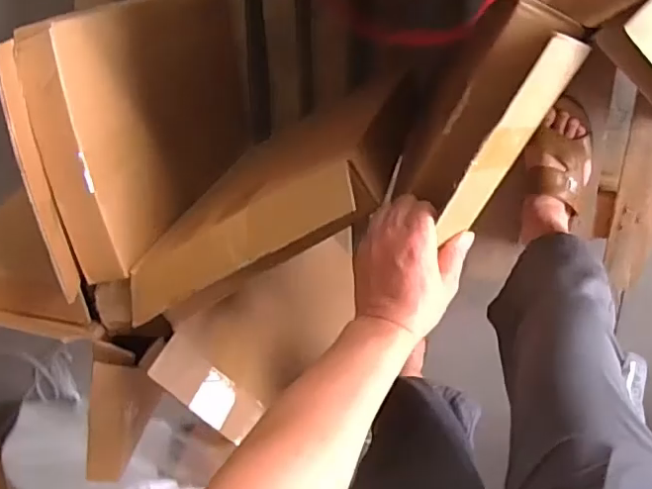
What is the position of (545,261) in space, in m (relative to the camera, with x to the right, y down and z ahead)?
(0.238, 0.016, 0.634)

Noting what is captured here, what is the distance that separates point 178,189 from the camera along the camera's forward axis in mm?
850

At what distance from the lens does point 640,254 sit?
989 millimetres

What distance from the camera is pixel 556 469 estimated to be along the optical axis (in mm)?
485

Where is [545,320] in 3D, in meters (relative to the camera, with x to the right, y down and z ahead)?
(0.211, 0.072, 0.558)

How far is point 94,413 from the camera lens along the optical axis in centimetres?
76.5

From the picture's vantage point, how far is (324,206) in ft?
1.782

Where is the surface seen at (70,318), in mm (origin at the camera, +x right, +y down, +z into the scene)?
(-328, 80, 721)

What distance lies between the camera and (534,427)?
51.6cm

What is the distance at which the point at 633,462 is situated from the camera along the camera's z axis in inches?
17.86

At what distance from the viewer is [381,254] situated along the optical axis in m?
0.517

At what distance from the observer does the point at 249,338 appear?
76.5cm
